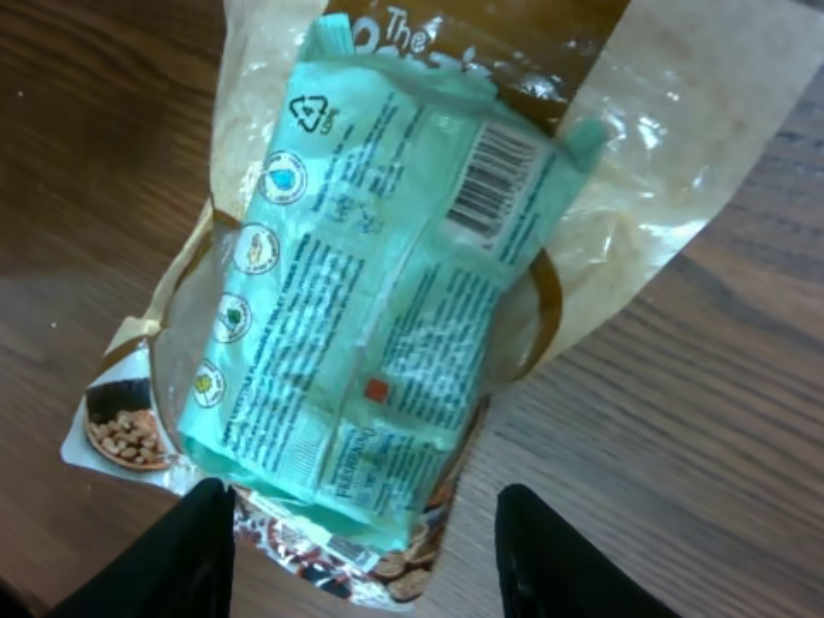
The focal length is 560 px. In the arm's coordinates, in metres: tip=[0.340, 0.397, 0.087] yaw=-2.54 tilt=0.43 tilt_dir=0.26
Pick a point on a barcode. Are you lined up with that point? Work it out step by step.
Barcode: pixel (496, 181)
Spot straight below the gripper: (460, 392)
Error right in the picture ≈ 0.004 m
Error up in the picture ≈ 0.052 m
Picture right, in the arm's axes = (cos(yaw), sin(yaw)) = (cos(-2.54), sin(-2.54)) = (-0.824, -0.566)
Picture up, in the arm's axes = (-sin(yaw), cos(yaw)) = (0.566, -0.824)
Move = error right × picture right + error up × picture up = 0.004 × (-0.824, -0.566) + 0.052 × (0.566, -0.824) = (0.026, -0.045) m
New position = tip + move = (0.340, 0.397) + (0.026, -0.045) = (0.366, 0.352) m
Distance to move = √(0.026² + (-0.045)²) = 0.052 m
Lined up (within 0.02 m)? 0.052 ≥ 0.02, so no
